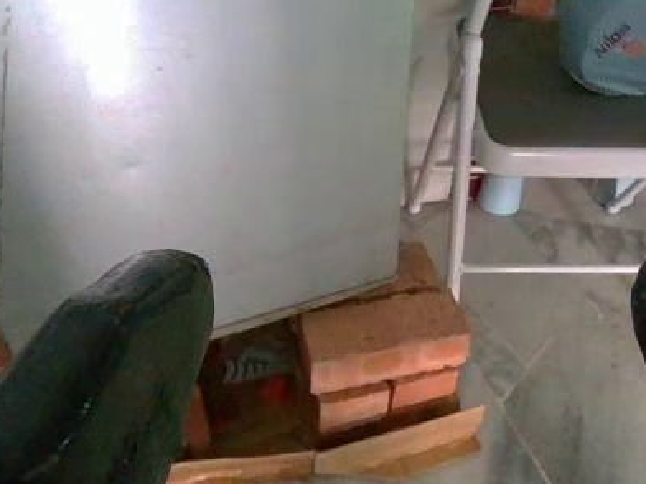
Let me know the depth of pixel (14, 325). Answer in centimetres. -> The depth is 69.6 centimetres.
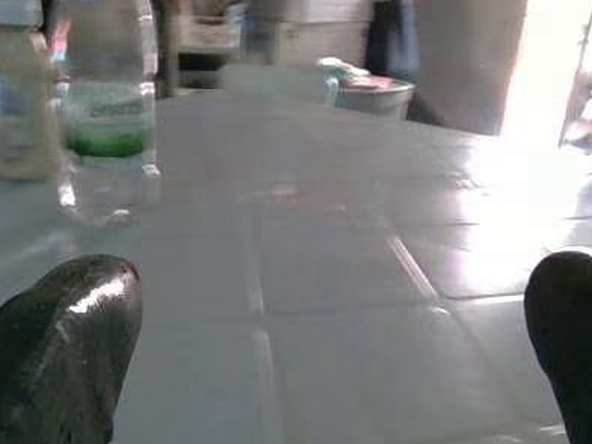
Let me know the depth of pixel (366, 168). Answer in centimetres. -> The depth is 61.3 centimetres.
